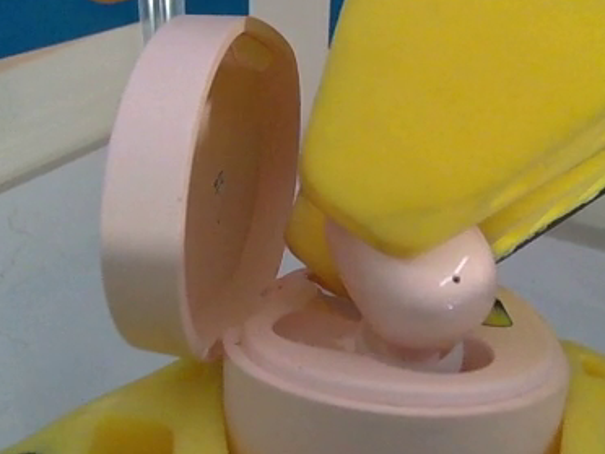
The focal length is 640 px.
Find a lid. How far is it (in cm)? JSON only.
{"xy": [186, 119], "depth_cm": 5.6}
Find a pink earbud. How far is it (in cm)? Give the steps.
Location: (417, 303)
Opposite edges: (348, 293), (493, 300)
Size in the image = √((493 − 348)² + (300 − 293)²) = 145 px
Physical size ≈ 1.4 cm
Depth = focal length × physical size ÷ size in the image = 640 × 1.4 ÷ 145 = 6.2 cm
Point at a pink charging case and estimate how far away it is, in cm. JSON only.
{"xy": [352, 441], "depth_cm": 5.7}
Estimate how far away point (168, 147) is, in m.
0.056
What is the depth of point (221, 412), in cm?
6.8
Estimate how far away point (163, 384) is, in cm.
7.3
